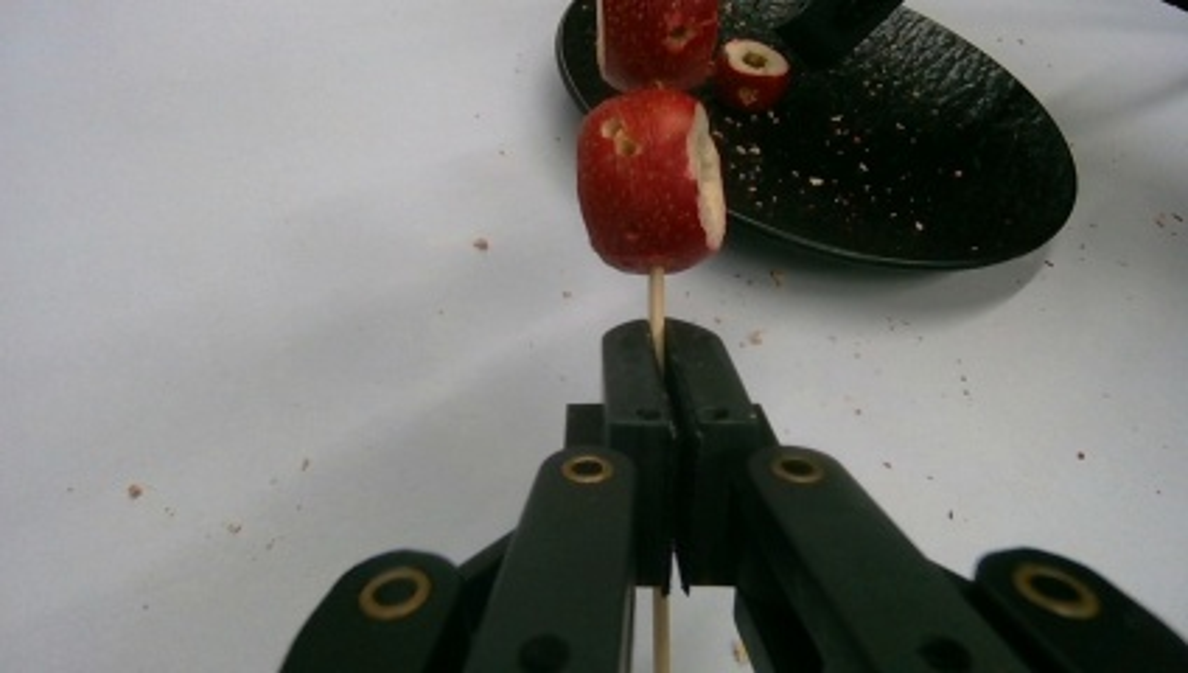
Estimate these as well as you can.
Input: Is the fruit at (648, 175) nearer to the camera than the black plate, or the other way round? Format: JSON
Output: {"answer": "fruit"}
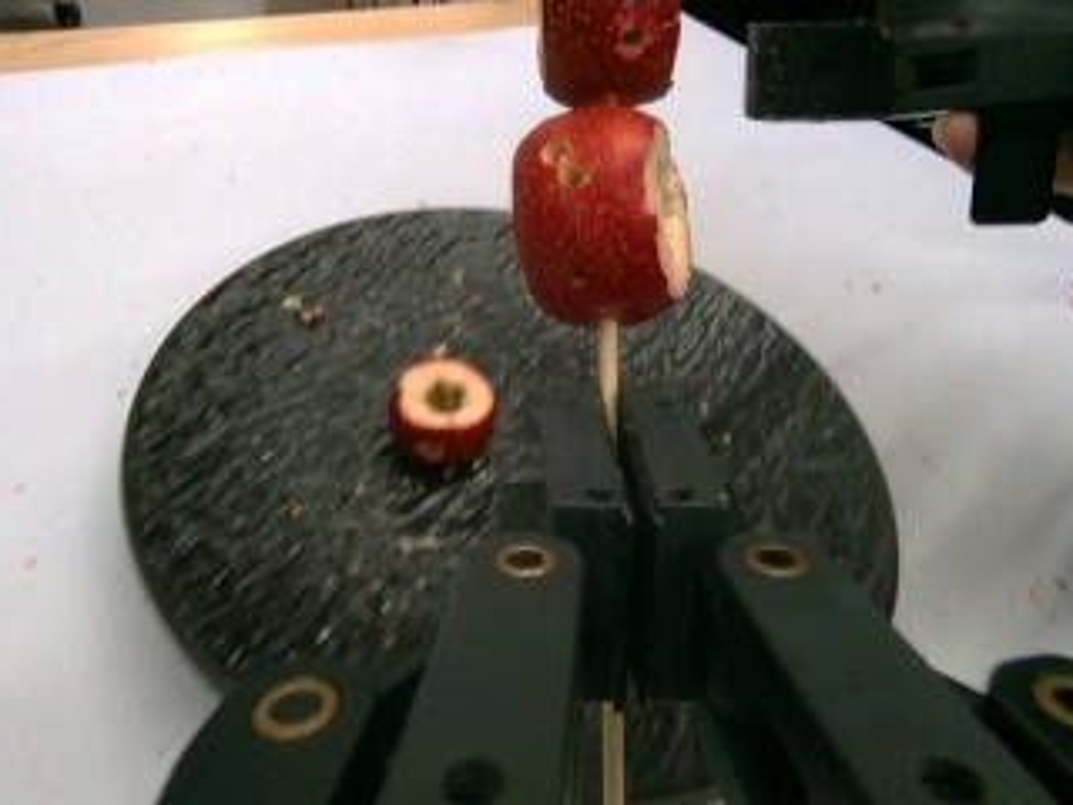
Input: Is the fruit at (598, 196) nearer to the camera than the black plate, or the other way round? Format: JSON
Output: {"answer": "fruit"}
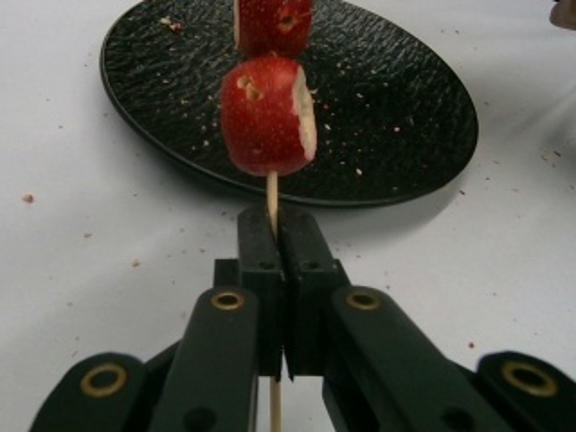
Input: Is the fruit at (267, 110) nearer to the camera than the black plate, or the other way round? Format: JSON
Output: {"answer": "fruit"}
